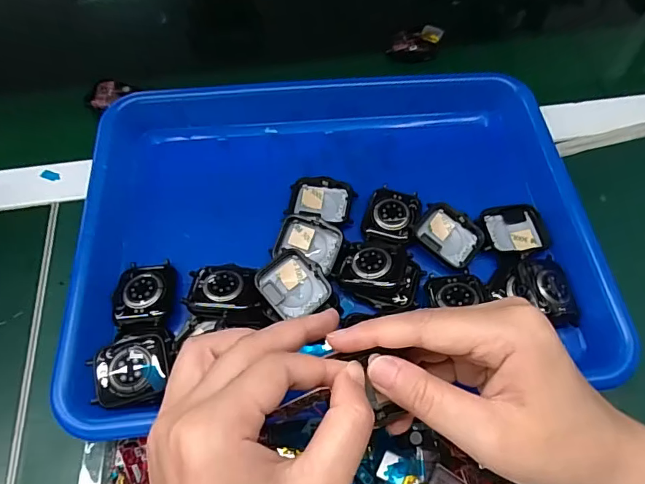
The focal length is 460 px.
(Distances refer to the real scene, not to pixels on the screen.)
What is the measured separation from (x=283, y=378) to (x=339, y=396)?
0.078 feet

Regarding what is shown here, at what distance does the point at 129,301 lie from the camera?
0.922 feet

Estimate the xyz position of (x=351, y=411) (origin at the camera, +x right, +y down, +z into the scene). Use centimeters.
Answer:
(1.1, 6.6, 17.9)

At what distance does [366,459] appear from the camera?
26.5 cm

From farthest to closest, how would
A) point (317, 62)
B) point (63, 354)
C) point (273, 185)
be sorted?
point (317, 62) → point (273, 185) → point (63, 354)

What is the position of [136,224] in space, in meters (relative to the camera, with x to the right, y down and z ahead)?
(-0.129, -0.012, 0.320)

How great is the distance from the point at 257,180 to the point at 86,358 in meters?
0.17

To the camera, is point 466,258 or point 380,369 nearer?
point 380,369

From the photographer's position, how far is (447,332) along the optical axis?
19.2 centimetres

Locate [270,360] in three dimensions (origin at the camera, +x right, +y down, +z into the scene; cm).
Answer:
(-2.1, 4.7, 18.3)

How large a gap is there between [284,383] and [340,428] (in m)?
0.03

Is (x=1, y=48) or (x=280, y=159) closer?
(x=280, y=159)

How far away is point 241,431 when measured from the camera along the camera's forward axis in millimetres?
159

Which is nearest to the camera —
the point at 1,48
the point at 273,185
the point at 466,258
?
the point at 466,258

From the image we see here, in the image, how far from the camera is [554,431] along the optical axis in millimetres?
179

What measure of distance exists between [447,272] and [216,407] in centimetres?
18.6

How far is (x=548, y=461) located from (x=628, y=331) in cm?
12.6

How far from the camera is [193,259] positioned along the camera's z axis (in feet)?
1.03

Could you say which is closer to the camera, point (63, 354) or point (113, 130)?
point (63, 354)

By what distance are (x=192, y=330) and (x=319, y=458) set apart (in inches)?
5.44

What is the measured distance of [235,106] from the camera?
1.218 ft

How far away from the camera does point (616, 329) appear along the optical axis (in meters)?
0.27

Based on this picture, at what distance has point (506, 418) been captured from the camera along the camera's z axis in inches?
7.12
